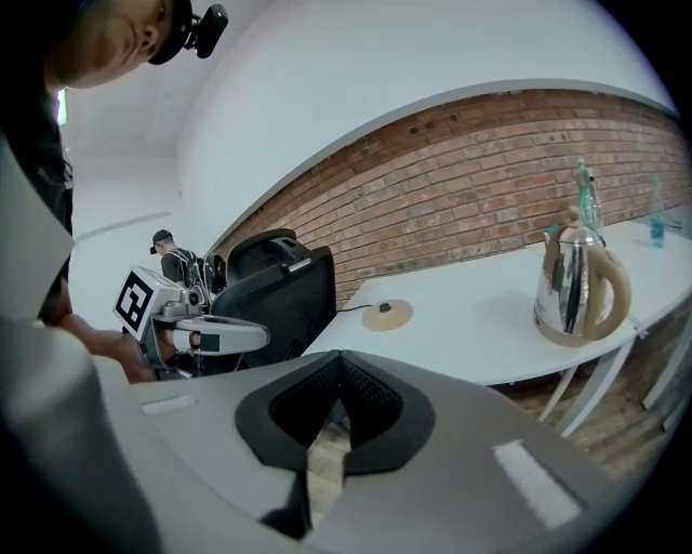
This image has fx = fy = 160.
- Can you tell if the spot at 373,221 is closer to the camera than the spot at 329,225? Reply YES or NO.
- YES
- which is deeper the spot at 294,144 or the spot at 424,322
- the spot at 294,144
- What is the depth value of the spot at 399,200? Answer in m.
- about 0.718 m
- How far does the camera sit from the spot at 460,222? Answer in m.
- about 0.622 m
